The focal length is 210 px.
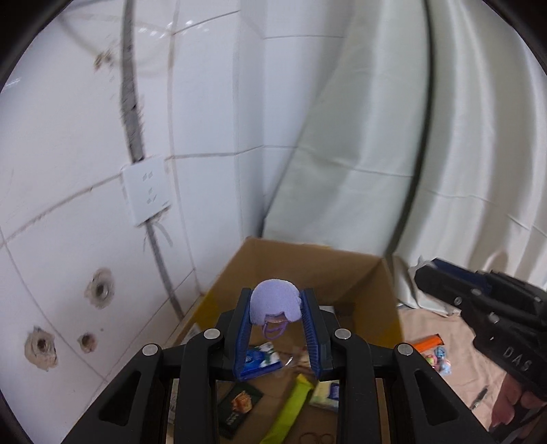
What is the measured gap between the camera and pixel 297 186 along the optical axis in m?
0.312

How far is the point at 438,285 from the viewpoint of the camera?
11.1 centimetres

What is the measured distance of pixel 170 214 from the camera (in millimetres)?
337

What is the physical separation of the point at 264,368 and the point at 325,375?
26.1cm

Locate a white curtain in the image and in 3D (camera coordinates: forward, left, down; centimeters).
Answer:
(410, 171), at (27.4, -21.2, -10.8)

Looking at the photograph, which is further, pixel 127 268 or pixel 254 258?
pixel 254 258

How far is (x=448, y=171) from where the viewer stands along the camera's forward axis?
24.3 centimetres

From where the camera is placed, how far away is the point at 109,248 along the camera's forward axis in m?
0.215

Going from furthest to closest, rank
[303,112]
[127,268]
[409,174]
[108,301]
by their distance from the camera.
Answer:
[303,112] → [409,174] → [127,268] → [108,301]

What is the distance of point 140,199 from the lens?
0.836 feet

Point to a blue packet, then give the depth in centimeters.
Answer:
[262,357], 29.4 centimeters

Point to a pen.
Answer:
[482, 394]

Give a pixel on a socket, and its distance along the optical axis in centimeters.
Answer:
[147, 195], 26.6 centimeters

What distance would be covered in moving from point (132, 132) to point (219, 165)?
0.148 m

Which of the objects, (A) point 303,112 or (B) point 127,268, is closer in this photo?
(B) point 127,268

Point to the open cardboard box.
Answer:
[318,266]

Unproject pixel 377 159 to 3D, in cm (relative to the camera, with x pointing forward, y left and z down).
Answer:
(24.8, -13.5, -10.7)

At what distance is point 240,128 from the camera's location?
0.276 metres

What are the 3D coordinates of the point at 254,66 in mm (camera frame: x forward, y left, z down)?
(264, 38, -291)

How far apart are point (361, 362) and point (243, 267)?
30.2 centimetres

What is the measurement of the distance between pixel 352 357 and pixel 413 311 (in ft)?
1.549

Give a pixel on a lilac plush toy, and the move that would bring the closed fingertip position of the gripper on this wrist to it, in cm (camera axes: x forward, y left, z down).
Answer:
(274, 302), offset (-2.6, 0.2, -0.2)

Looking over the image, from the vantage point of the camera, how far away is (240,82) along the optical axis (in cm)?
23.6
